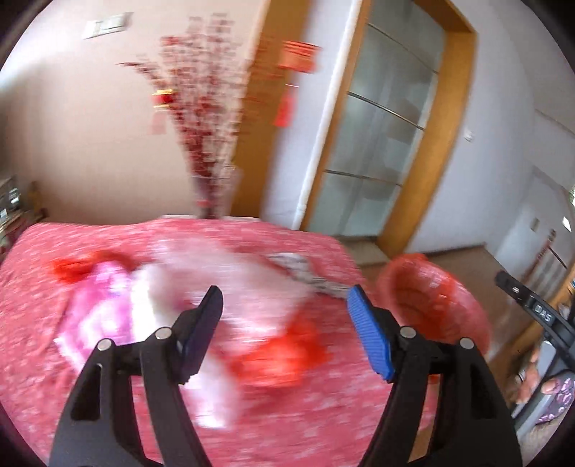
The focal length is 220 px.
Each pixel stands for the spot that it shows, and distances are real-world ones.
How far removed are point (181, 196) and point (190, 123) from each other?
1.572 feet

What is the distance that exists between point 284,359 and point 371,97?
56.12 inches

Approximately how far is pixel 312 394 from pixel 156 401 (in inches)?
7.92

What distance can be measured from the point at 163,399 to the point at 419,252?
7.001 feet

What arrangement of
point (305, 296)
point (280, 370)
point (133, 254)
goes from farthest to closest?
point (133, 254) → point (305, 296) → point (280, 370)

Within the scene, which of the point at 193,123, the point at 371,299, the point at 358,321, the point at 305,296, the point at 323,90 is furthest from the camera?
the point at 323,90

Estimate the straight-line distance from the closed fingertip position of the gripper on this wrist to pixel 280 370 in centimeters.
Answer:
8.1

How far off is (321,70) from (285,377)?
36.85 inches

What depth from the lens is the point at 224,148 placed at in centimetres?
51.4

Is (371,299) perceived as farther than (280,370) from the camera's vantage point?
Yes

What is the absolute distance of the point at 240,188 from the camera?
2.856 ft

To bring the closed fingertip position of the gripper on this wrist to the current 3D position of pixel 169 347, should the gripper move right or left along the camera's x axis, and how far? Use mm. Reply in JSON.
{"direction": "left", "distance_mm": 41}

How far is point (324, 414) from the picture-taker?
16.9cm

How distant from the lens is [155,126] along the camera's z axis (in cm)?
63.1

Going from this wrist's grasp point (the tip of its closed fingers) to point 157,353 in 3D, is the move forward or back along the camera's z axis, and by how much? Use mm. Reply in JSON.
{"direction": "back", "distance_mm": 73}

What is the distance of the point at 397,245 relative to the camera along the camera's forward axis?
5.350 feet

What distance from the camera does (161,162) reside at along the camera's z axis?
72.0 cm

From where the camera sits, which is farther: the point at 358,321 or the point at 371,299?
the point at 371,299

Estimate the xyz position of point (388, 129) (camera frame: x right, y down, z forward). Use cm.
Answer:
(69.7, -71.5, 126.4)

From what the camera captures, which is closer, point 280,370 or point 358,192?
point 280,370

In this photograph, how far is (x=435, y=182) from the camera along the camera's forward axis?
49.72 inches

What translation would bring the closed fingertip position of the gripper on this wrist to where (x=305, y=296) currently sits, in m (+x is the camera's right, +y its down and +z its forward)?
(0.019, 0.022, 0.069)

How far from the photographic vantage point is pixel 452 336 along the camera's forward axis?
36.4 cm

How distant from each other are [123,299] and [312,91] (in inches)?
34.70

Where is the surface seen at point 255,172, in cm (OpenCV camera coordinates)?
(-12.2, -24.9, 84.8)

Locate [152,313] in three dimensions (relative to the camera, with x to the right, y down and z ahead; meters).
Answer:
(-0.117, 0.069, 0.160)

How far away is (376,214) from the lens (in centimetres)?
170.8
